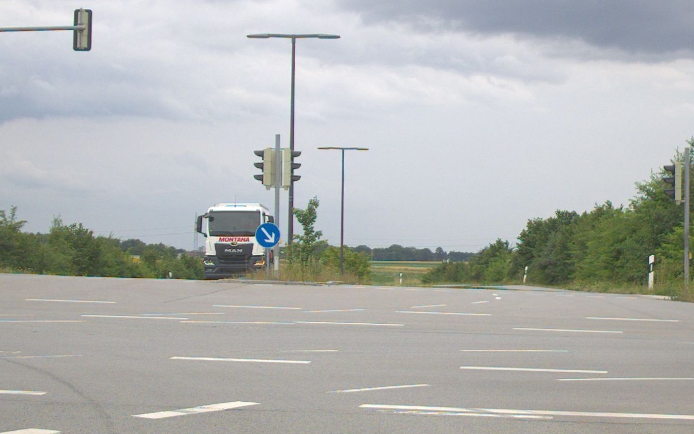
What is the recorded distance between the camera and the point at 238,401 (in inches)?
566

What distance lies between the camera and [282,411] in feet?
45.0

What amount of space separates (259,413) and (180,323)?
1000cm

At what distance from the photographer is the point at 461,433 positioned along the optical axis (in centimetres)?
1264

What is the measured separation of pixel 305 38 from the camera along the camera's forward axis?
48.9 meters

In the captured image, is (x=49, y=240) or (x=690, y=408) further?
(x=49, y=240)

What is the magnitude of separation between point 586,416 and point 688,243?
35940mm

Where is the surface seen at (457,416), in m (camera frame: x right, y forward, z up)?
(0.85, 13.71, -1.53)

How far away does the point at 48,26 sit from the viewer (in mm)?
44290

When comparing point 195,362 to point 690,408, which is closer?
point 690,408

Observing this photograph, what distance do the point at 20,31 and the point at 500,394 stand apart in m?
31.0

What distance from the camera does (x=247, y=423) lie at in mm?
12962

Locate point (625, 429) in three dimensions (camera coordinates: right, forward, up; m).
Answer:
(2.08, 13.28, -1.58)

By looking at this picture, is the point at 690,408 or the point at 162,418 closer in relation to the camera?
the point at 162,418

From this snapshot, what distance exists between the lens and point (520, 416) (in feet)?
45.5

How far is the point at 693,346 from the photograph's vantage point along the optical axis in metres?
21.9

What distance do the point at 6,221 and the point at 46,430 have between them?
56.0 m

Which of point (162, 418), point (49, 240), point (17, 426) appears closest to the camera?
point (17, 426)

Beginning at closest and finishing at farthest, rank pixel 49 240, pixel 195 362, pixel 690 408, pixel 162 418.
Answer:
pixel 162 418
pixel 690 408
pixel 195 362
pixel 49 240

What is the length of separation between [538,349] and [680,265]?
28.7m

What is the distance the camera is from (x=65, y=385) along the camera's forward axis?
15.1 metres

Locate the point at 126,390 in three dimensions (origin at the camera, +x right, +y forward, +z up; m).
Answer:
(-1.86, 15.00, -1.44)

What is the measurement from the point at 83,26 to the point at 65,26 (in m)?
0.46
